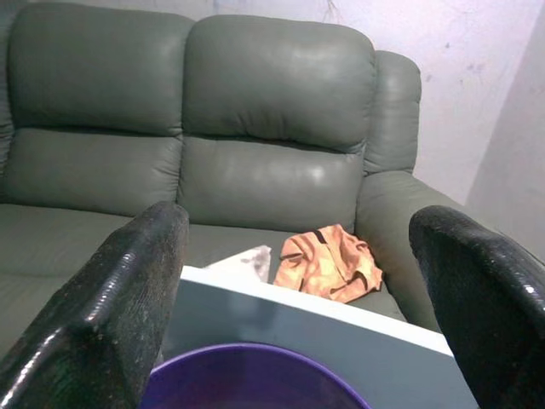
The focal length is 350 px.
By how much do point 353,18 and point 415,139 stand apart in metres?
0.44

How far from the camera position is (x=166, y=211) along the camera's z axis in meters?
0.09

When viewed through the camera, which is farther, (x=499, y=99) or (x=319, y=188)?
(x=499, y=99)

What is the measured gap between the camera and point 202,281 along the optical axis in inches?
15.81

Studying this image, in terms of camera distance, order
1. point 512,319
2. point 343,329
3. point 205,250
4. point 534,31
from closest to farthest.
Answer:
point 512,319
point 343,329
point 205,250
point 534,31

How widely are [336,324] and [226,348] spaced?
122 mm

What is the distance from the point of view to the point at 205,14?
3.673 feet

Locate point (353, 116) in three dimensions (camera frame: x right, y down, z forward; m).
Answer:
(0.227, -0.233, 0.937)

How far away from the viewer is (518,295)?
6.0 cm

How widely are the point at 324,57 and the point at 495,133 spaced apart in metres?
0.71

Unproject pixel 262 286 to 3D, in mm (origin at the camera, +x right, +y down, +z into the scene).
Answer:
(-9, 97, 394)

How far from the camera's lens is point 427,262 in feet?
0.30

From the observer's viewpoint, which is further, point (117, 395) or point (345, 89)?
point (345, 89)

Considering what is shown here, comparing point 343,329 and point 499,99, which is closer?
point 343,329

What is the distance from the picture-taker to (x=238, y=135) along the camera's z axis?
0.97m

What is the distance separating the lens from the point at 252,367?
1.256 ft

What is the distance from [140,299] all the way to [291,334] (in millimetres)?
348

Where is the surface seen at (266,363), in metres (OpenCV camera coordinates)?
(-0.005, 0.178, 0.380)

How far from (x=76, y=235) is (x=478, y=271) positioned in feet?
3.03

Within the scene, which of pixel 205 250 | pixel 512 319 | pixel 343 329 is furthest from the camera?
pixel 205 250

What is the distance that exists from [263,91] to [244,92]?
0.05m

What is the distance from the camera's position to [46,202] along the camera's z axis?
3.102 ft

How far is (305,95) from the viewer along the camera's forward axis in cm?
90.5
